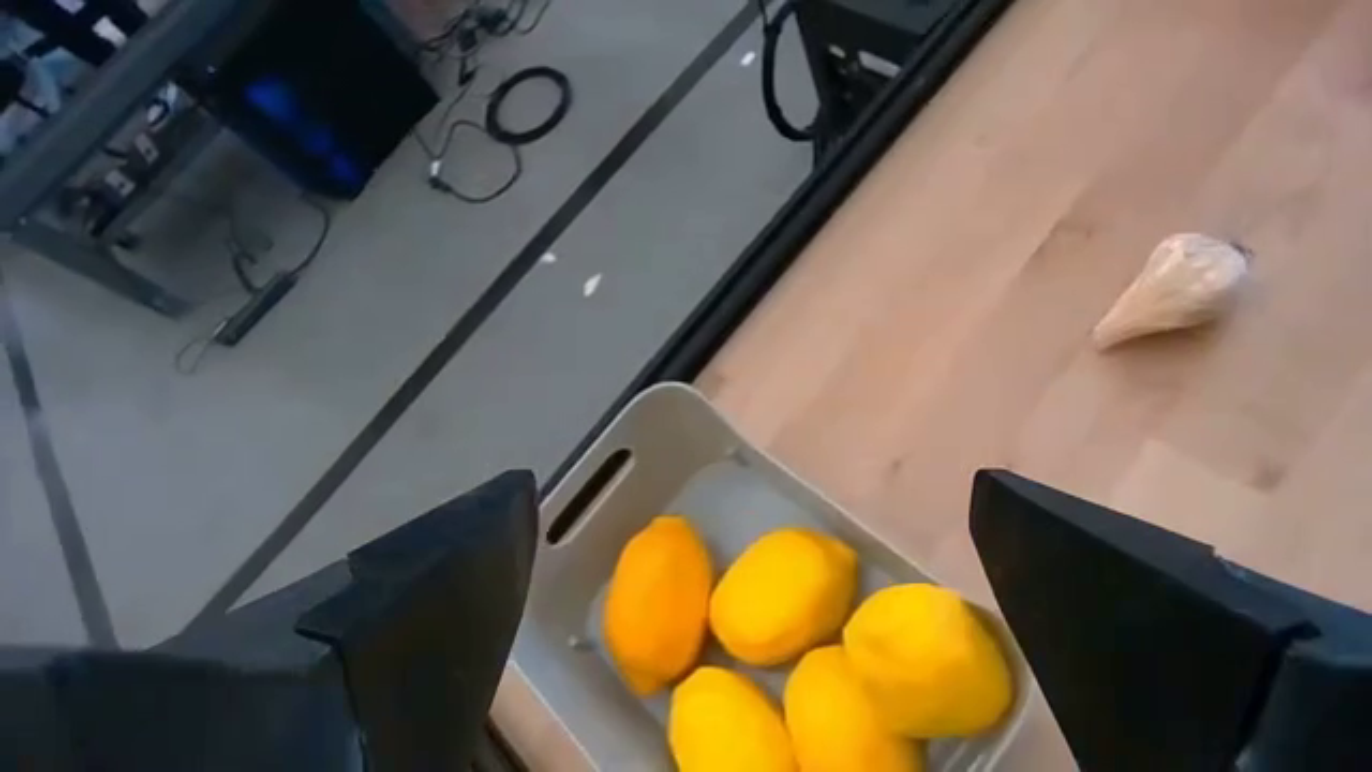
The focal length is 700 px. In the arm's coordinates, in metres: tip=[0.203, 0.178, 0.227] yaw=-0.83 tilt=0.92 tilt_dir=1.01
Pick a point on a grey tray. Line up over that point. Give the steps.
Grey tray: pixel (697, 474)
Spot straight below the gripper: (871, 658)
Gap right in the picture: about -0.088 m
Gap up in the picture: about 0.109 m
Picture right, in the arm's axes = (cos(yaw), sin(yaw)) = (cos(-0.83), sin(-0.83)) = (0.675, -0.738)
Picture up, in the arm's axes = (-sin(yaw), cos(yaw)) = (0.738, 0.675)
Move = gap right * picture right + gap up * picture up = -0.088 * (0.675, -0.738) + 0.109 * (0.738, 0.675) = (0.021, 0.139) m
Goal = tip + move = (0.203, 0.178) + (0.021, 0.139) = (0.224, 0.317) m
Length of the move = sqrt(0.021^2 + 0.139^2) = 0.141 m
Already lined up (within 0.02 m)? 0.141 >= 0.02, so no
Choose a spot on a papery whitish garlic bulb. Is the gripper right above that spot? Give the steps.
Papery whitish garlic bulb: pixel (1180, 292)
Spot straight below the gripper: (871, 658)
Gap right in the picture: about 0.146 m
Gap up in the picture: about 0.151 m
Picture right, in the arm's axes = (cos(yaw), sin(yaw)) = (cos(-0.83), sin(-0.83)) = (0.675, -0.738)
Picture up, in the arm's axes = (-sin(yaw), cos(yaw)) = (0.738, 0.675)
Move = gap right * picture right + gap up * picture up = 0.146 * (0.675, -0.738) + 0.151 * (0.738, 0.675) = (0.210, -0.006) m
Goal = tip + move = (0.203, 0.178) + (0.210, -0.006) = (0.413, 0.172) m
Length of the move = sqrt(0.210^2 + (-0.006)^2) = 0.210 m
Lined up (within 0.02 m)? 0.210 >= 0.02, so no
